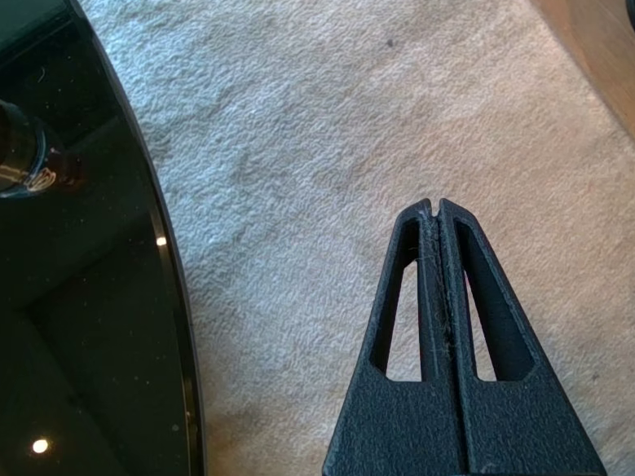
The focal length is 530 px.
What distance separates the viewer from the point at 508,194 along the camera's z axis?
2.120ft

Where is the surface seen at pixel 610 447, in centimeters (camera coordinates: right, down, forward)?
(35.5, 25.6, 59.6)

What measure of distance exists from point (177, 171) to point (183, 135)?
47mm

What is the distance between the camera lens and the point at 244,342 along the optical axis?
0.668 m

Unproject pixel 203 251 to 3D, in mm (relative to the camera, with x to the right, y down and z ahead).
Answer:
(-140, 18, 687)

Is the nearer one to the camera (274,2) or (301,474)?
(301,474)

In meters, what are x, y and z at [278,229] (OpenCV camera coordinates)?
(-0.047, -0.010, 0.678)

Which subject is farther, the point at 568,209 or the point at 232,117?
the point at 232,117

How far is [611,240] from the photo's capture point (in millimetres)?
623

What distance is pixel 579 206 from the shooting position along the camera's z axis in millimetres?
633

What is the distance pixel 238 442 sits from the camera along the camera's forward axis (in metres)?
0.654

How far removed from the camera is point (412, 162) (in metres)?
0.666

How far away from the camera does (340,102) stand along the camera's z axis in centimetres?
68.6

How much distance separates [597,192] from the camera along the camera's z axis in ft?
2.072

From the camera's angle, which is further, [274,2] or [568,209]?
[274,2]

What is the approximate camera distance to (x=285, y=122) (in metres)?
0.692

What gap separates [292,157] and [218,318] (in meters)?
0.220

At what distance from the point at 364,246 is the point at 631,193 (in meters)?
0.345

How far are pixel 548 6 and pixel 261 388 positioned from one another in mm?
615

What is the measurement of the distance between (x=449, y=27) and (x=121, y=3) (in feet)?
1.412

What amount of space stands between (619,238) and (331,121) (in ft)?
1.294
